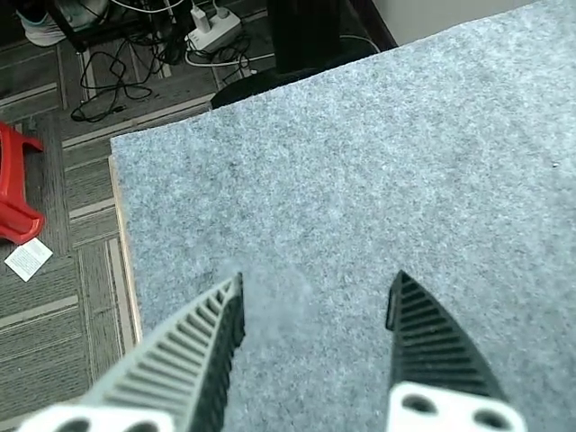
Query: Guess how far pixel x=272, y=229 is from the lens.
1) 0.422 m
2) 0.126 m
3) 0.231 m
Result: 3
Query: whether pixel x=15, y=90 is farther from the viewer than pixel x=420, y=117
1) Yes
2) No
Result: 1
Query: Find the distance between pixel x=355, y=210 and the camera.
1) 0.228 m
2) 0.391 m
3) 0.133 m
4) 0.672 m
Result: 1
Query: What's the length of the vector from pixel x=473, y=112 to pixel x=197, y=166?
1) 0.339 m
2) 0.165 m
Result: 2
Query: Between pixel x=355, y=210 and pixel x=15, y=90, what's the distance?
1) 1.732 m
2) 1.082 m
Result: 1
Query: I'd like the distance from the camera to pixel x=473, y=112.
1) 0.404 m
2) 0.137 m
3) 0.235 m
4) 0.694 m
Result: 3
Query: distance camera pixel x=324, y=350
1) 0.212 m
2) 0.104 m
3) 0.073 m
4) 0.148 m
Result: 1
